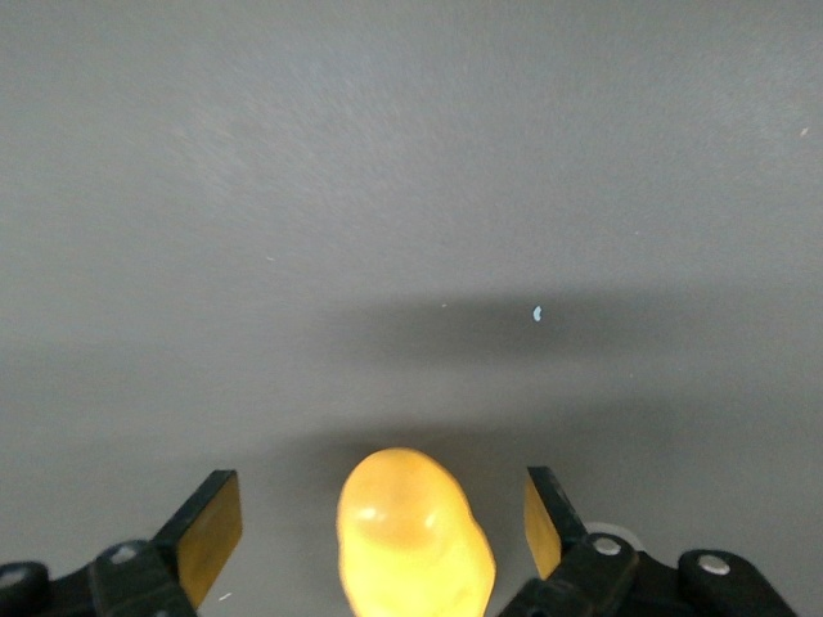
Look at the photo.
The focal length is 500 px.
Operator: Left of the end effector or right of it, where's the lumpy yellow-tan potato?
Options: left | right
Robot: right
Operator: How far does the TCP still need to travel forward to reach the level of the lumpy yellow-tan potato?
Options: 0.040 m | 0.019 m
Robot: 0.040 m
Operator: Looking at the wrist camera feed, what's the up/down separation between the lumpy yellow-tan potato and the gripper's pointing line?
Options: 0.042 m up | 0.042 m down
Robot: 0.042 m down
